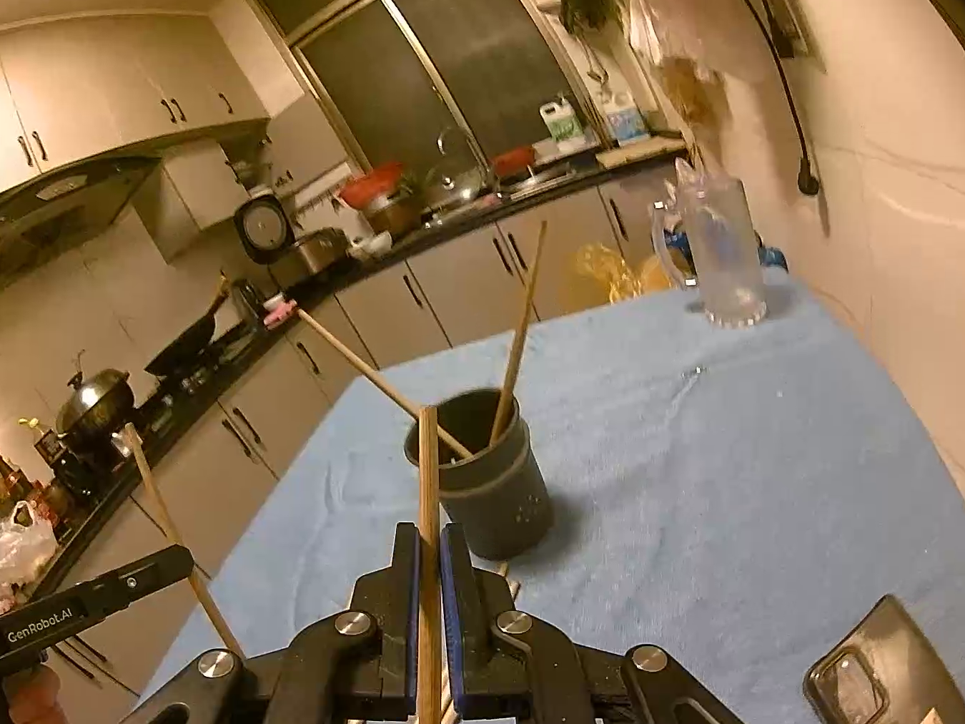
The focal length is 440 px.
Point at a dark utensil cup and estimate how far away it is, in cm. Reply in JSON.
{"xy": [492, 493], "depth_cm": 27.0}
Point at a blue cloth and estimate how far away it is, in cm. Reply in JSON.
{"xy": [738, 506], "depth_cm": 23.3}
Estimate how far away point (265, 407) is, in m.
1.300
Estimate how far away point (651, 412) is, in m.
0.348
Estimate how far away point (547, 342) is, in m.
0.542
